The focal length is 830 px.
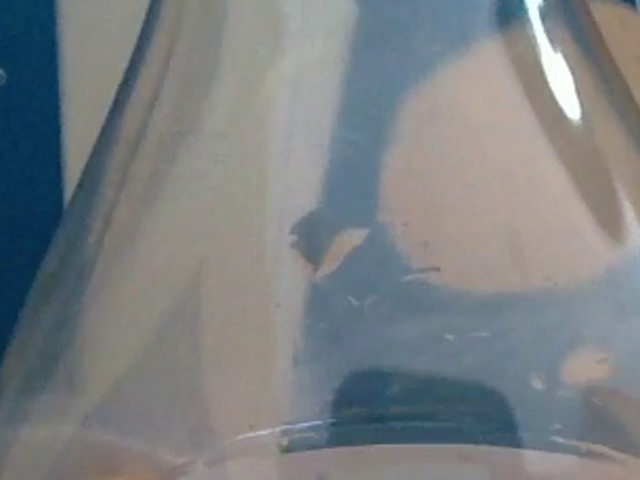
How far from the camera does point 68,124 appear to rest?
1.279 feet

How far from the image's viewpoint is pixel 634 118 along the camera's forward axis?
41.3 centimetres

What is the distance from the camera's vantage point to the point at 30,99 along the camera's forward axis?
38.1cm

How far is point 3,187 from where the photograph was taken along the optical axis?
15.95 inches

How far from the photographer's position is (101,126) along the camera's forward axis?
392 mm

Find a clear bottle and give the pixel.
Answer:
(391, 323)

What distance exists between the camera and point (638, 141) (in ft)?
1.372

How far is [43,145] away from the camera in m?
0.394
